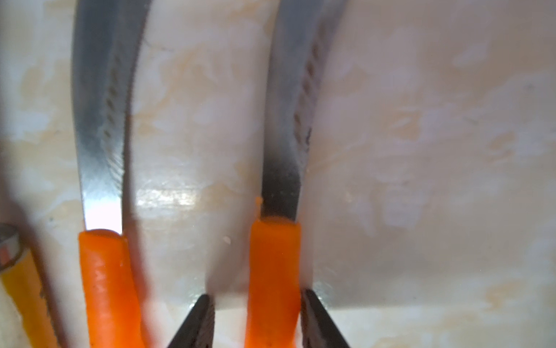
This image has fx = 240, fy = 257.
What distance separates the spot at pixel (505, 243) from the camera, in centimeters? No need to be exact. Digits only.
9

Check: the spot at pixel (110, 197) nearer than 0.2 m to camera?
yes

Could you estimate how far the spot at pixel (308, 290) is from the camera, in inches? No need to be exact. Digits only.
4

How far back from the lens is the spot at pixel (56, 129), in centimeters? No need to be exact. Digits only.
7

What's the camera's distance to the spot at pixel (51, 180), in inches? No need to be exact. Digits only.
3

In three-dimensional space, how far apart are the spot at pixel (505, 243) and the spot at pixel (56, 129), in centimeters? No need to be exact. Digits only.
15

